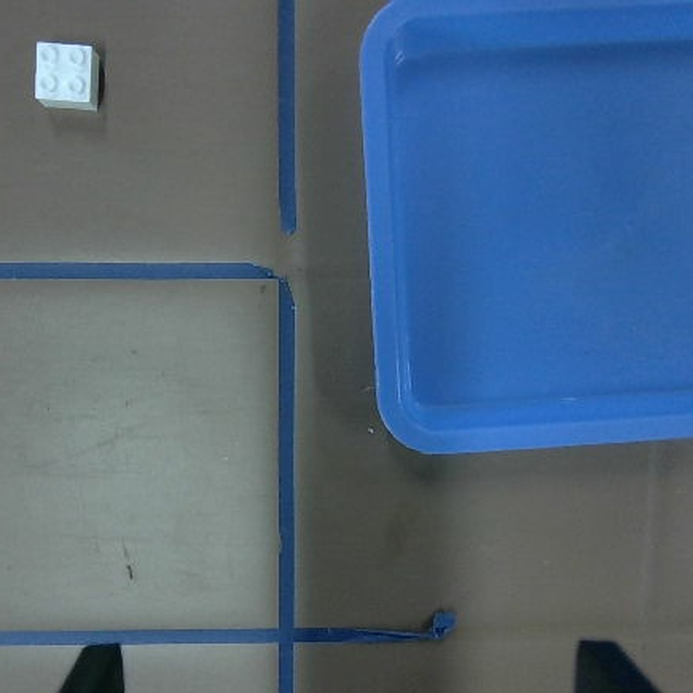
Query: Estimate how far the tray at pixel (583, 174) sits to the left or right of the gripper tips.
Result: right: 6.5 in
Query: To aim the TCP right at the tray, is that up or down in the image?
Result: up
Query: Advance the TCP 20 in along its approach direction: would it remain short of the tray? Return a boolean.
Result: false
